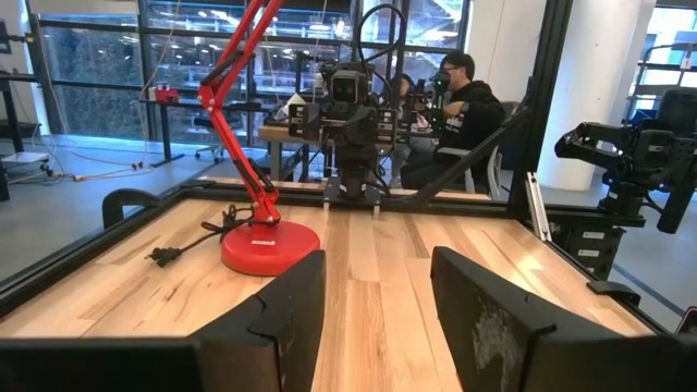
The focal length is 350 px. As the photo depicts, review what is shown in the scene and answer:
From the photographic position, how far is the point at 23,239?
2.12m

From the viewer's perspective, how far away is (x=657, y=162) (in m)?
0.68

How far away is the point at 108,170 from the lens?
3626mm

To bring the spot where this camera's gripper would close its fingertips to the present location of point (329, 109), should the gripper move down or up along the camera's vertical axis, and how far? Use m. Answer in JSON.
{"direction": "up", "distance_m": 0.170}

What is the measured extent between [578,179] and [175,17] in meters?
4.71

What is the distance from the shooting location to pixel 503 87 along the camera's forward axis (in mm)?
3843

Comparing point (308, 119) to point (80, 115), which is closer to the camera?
point (308, 119)

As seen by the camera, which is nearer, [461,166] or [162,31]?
[461,166]

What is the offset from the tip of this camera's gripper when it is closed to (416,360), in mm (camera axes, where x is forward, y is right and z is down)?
(237, 55, 140)

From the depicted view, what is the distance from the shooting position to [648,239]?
3.15 metres

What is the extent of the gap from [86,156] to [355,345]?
473.4 cm

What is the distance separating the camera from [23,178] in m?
3.20

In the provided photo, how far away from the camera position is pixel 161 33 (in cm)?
385.9

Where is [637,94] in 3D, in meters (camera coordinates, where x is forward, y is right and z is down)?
(3.718, 3.056, -1.125)

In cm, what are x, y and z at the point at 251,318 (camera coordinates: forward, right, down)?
(6.3, -1.8, 2.1)

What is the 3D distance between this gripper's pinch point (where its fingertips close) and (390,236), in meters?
0.54

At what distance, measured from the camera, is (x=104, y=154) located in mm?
4090

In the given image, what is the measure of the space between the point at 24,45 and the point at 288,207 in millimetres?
4894

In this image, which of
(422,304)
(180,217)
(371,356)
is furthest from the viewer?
(180,217)

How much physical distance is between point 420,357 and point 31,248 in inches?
100.07

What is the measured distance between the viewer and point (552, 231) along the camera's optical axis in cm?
78.3

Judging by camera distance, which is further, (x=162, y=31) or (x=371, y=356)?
(x=162, y=31)

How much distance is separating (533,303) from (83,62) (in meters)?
5.18

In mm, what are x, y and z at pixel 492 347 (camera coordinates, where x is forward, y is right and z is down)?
(71, 29, 30)

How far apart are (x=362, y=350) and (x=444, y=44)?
402.1 cm

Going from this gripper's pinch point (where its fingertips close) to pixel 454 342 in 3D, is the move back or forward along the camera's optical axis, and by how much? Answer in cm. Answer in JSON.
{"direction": "back", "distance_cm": 2.1}

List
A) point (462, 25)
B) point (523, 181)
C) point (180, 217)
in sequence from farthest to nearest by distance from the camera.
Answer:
point (462, 25) → point (523, 181) → point (180, 217)
